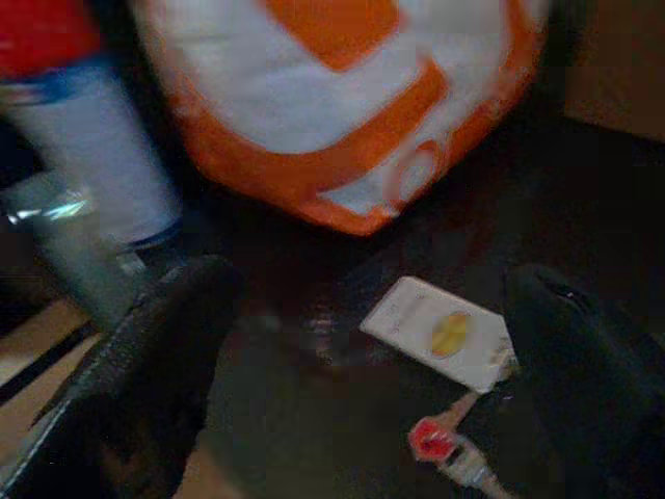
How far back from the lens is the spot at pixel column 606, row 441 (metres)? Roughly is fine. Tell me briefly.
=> Looks like 0.07 m.
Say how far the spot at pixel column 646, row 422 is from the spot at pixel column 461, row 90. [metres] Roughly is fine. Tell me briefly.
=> approx 0.28 m
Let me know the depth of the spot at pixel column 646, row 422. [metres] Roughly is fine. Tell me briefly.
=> About 0.06 m.
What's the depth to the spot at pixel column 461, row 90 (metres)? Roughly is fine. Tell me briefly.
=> Roughly 0.30 m from the viewpoint.
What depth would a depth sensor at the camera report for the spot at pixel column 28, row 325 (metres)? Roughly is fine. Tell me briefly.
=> Close to 0.84 m.
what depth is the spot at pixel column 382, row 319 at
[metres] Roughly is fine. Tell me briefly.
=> 0.27 m or so.
